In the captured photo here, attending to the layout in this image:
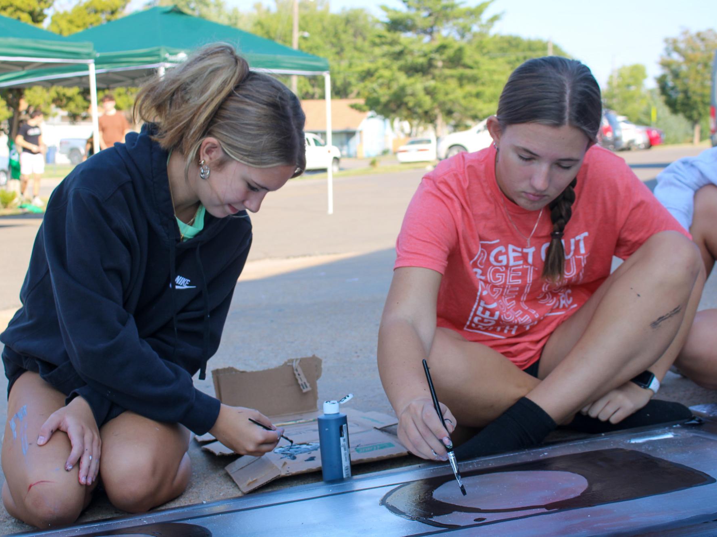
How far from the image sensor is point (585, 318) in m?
2.23

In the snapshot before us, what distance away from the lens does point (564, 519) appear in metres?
1.53

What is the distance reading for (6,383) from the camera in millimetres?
3182

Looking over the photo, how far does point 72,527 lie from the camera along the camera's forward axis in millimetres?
1711

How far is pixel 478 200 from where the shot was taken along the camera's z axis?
217cm

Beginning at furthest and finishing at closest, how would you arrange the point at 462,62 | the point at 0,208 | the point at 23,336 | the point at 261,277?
the point at 462,62, the point at 0,208, the point at 261,277, the point at 23,336

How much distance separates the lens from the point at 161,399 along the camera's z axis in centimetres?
186

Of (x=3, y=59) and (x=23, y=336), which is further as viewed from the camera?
(x=3, y=59)

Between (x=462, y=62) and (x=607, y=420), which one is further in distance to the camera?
(x=462, y=62)

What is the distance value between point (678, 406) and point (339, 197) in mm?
11876

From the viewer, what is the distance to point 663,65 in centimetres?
3645

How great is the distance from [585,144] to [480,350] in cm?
64

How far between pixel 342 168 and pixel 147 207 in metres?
27.4

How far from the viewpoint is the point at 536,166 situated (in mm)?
1963

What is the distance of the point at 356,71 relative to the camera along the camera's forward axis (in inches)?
1456

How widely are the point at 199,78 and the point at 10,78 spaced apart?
10.7 m

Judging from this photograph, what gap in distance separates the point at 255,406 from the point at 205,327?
1.49 feet

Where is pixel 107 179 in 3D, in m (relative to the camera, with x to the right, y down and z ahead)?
(-0.63, -0.22, 1.85)

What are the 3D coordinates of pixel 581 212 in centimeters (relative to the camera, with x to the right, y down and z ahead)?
(66, -17, 221)

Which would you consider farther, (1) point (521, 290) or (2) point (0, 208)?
(2) point (0, 208)

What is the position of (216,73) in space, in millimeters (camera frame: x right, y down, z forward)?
(-358, -490, 1870)

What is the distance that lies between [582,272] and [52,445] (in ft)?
5.15

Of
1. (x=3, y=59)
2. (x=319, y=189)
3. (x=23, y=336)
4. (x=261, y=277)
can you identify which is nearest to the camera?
(x=23, y=336)
